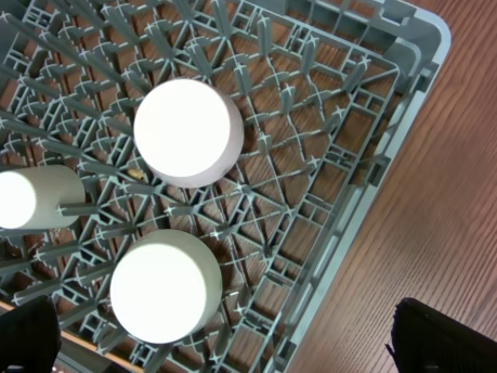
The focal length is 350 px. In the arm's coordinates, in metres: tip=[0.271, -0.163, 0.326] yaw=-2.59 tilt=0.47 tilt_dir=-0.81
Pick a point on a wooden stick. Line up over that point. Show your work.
Wooden stick: pixel (83, 344)
Going straight down, the gripper lands at: (253, 224)
Gap right in the picture: about -0.200 m
Gap up in the picture: about -0.145 m
Picture right, in the arm's axes = (cos(yaw), sin(yaw)) = (cos(-2.59), sin(-2.59)) = (-0.852, -0.524)
Picture up, in the arm's axes = (-sin(yaw), cos(yaw)) = (0.524, -0.852)
Move = gap right * picture right + gap up * picture up = -0.200 * (-0.852, -0.524) + (-0.145) * (0.524, -0.852) = (0.094, 0.228) m
Target = tip + move = (0.271, -0.163) + (0.094, 0.228) = (0.365, 0.065) m
Distance to move = sqrt(0.094^2 + 0.228^2) = 0.247 m
Lined up before the move (within 0.02 m)? 0.247 >= 0.02, so no
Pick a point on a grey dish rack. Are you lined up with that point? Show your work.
Grey dish rack: pixel (325, 62)
Going straight down, the gripper lands at: (253, 224)
Gap right in the picture: about 0.084 m
Gap up in the picture: about 0.195 m
Picture right, in the arm's axes = (cos(yaw), sin(yaw)) = (cos(-2.59), sin(-2.59)) = (-0.852, -0.524)
Picture up, in the arm's axes = (-sin(yaw), cos(yaw)) = (0.524, -0.852)
Move = gap right * picture right + gap up * picture up = 0.084 * (-0.852, -0.524) + 0.195 * (0.524, -0.852) = (0.031, -0.210) m
Target = tip + move = (0.271, -0.163) + (0.031, -0.210) = (0.302, -0.373) m
Distance to move = sqrt(0.031^2 + (-0.210)^2) = 0.212 m
Lined up (within 0.02 m)? 0.212 >= 0.02, so no
